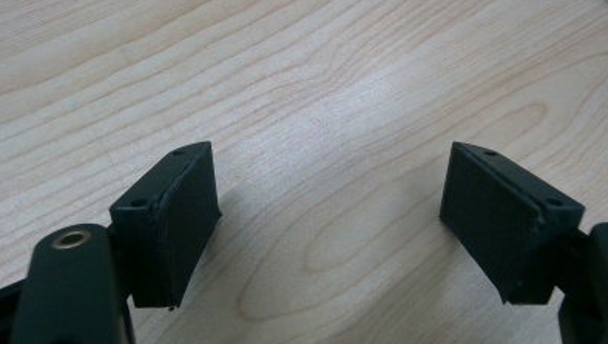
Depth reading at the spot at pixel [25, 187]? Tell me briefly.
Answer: Somewhere near 11 cm.
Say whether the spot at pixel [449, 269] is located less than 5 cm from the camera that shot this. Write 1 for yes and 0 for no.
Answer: 0
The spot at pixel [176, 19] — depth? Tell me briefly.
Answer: 14 cm, roughly.
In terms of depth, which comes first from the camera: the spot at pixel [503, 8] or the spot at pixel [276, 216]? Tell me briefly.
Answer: The spot at pixel [276, 216] is closer to the camera.
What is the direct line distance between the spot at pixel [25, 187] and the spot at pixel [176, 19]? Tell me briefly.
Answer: Somewhere around 8 cm.
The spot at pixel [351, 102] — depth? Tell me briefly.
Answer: Maybe 12 cm.
